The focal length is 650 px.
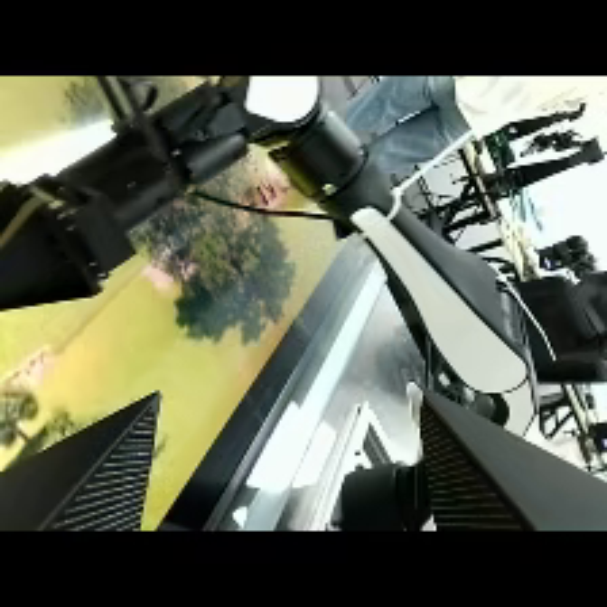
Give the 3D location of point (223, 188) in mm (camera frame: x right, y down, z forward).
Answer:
(-76, -161, 834)

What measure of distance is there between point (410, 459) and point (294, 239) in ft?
1.394

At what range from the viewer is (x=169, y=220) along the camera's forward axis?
2.344 feet

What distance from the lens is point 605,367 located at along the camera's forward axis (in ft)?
6.255

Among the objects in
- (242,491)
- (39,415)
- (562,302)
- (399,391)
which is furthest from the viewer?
(562,302)

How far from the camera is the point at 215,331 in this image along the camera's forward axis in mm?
729

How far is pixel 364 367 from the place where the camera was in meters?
1.041

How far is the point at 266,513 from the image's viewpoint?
68.8 cm

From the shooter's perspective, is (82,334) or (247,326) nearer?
(82,334)

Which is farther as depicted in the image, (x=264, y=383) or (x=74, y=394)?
(x=264, y=383)

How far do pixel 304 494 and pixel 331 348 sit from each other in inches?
10.06

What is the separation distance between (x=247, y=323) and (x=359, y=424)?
0.789 feet

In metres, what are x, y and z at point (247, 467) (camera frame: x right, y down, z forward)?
(-0.038, 0.166, 0.705)

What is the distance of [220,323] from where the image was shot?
0.743 meters

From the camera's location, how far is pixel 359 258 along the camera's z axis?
45.90 inches

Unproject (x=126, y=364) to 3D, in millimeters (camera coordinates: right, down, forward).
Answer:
(-143, 46, 594)

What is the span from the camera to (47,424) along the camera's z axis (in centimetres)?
50.2

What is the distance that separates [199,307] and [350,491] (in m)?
0.290

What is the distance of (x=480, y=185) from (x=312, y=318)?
193.2 centimetres

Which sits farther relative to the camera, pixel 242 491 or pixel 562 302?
pixel 562 302

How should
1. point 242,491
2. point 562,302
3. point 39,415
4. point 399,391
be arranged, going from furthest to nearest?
point 562,302 → point 399,391 → point 242,491 → point 39,415

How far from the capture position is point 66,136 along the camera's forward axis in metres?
0.617

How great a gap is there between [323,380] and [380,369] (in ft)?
0.714
